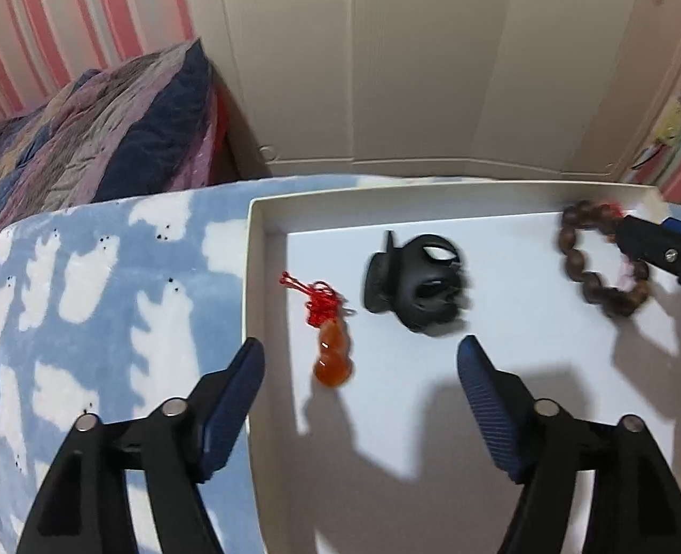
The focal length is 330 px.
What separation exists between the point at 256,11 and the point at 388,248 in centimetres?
79.0

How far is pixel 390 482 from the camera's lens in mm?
146

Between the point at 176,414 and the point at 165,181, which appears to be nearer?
the point at 176,414

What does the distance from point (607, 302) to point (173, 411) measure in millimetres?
251

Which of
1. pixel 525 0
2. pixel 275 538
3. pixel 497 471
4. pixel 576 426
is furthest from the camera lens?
pixel 525 0

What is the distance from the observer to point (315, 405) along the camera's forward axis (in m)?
0.165

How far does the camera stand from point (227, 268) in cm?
20.2

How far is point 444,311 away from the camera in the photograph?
17.2 centimetres

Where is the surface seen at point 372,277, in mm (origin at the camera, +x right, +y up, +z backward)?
(18, 0, -187)

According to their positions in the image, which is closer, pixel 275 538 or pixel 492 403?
pixel 492 403

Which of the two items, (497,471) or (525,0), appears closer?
(497,471)

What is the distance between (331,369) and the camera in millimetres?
168

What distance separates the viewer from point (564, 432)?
6.0 cm

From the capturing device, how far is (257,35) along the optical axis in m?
0.657

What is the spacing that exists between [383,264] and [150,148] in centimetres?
63.5

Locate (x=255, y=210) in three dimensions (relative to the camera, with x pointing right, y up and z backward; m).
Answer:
(-0.051, 0.039, -0.190)

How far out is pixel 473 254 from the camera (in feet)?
0.675

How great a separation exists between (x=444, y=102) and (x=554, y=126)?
420mm

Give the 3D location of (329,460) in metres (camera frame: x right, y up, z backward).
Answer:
(-0.007, -0.094, -0.151)

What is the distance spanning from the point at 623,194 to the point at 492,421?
10.71 inches

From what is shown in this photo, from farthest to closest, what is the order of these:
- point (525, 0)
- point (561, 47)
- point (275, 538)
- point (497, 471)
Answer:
point (561, 47) > point (525, 0) > point (497, 471) > point (275, 538)

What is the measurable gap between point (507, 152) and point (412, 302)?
3.562ft

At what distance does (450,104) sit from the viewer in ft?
2.790
